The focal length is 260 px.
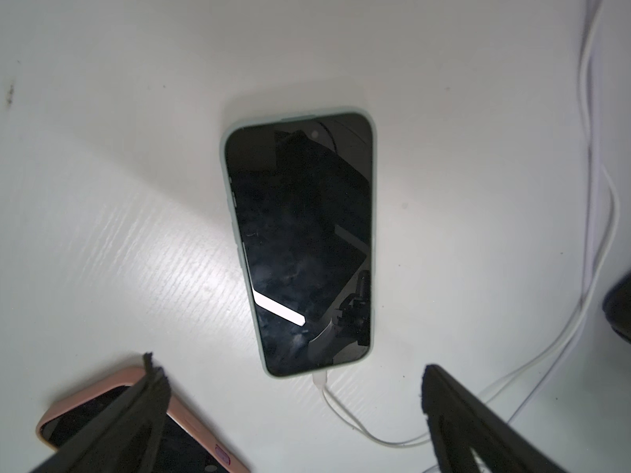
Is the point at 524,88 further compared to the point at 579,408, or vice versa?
the point at 579,408

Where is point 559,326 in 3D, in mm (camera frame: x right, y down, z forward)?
(173, 60, 202)

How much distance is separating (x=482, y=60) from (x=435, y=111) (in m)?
0.03

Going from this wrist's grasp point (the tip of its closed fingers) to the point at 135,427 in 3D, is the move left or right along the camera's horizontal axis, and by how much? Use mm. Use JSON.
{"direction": "left", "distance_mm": 45}

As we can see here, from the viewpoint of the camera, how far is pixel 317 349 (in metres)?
0.17

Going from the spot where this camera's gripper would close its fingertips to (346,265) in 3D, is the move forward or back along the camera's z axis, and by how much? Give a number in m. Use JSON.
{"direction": "forward", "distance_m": 0.056}

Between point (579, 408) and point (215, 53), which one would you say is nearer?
point (215, 53)

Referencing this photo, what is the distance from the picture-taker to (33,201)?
112 millimetres

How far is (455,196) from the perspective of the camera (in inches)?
5.88

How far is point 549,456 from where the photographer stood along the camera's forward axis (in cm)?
28.0

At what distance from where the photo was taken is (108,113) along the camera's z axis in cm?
10.5

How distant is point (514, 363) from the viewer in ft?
0.68

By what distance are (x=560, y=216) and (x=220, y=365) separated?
222 millimetres

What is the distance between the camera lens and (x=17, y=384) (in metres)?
0.14

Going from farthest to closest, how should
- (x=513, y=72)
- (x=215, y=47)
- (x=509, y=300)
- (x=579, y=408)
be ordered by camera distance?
1. (x=579, y=408)
2. (x=509, y=300)
3. (x=513, y=72)
4. (x=215, y=47)

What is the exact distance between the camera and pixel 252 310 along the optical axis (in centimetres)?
15.0

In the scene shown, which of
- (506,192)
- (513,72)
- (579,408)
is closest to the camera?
(513,72)

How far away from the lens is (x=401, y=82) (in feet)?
0.40

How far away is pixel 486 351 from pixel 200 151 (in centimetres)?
22.1

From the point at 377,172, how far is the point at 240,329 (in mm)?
113

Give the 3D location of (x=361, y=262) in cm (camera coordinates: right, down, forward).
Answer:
(2.5, 1.4, 15.3)

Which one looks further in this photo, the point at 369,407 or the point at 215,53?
the point at 369,407

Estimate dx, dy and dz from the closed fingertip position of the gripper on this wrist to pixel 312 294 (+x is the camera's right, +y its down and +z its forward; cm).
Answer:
(0.5, -1.8, 5.8)

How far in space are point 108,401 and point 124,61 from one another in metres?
0.17

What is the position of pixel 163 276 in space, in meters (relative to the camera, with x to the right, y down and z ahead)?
(-0.081, 0.020, 0.135)

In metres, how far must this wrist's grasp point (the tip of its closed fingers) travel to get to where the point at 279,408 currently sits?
0.11

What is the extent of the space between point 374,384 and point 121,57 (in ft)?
0.73
